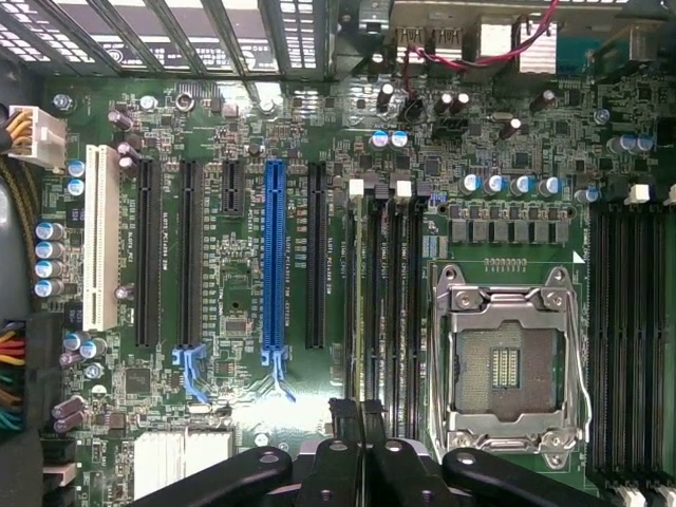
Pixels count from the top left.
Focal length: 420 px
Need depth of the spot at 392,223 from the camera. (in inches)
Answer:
8.3 in
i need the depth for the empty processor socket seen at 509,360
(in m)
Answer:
0.211 m
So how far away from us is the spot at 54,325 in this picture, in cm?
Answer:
19.7 cm
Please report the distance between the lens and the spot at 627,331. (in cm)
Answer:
21.4 cm
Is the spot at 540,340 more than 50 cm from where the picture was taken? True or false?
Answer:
false
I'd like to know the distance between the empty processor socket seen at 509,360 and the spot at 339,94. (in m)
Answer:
0.161 m
